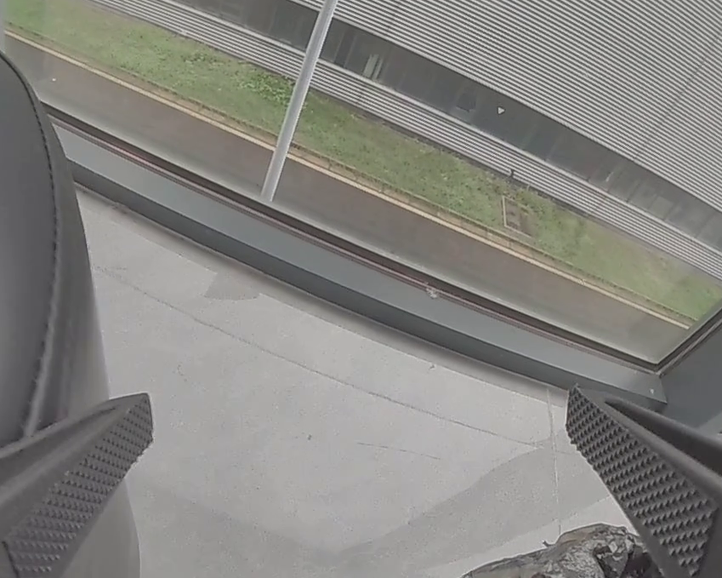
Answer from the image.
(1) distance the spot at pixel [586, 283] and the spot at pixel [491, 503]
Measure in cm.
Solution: 36.0
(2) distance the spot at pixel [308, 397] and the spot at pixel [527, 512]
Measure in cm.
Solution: 35.1
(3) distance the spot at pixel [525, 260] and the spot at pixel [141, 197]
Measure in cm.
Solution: 59.6
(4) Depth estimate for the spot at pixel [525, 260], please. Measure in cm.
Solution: 66.0
